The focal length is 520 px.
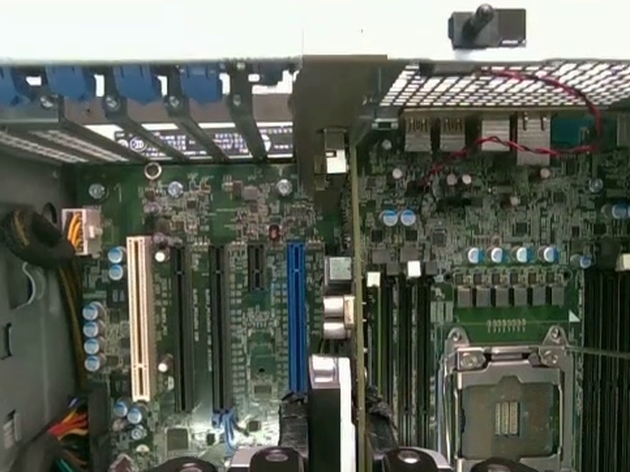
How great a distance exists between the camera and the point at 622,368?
0.32m

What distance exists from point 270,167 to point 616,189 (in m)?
0.22

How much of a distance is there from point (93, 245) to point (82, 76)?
0.14 metres

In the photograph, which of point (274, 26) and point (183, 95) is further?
point (183, 95)

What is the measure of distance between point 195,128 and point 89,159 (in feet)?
0.34

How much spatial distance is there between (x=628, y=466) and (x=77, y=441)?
0.34 metres

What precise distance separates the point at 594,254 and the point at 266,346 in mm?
213

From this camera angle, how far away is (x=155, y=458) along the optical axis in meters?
0.31

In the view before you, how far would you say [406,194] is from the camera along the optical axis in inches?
12.53

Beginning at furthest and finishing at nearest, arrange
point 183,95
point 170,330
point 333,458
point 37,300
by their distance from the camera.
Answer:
1. point 170,330
2. point 37,300
3. point 183,95
4. point 333,458

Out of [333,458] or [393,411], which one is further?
[393,411]

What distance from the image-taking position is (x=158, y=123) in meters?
0.20

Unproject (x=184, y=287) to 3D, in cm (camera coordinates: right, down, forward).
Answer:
(-8.0, 3.2, 31.3)

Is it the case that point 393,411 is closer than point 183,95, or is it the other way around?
point 183,95

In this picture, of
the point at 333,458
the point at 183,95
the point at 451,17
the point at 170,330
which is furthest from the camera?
the point at 170,330

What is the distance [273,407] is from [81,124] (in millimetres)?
201

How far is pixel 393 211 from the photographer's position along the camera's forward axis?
0.31 metres

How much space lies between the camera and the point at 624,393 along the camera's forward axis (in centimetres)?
32.3

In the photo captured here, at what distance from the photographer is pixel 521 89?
24.7 cm

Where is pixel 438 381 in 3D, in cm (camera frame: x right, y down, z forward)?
(7.7, 9.1, 31.7)

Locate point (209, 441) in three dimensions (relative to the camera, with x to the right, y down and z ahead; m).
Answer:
(-0.066, 0.128, 0.311)

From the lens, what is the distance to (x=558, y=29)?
0.492 feet

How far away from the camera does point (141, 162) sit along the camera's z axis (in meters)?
0.31
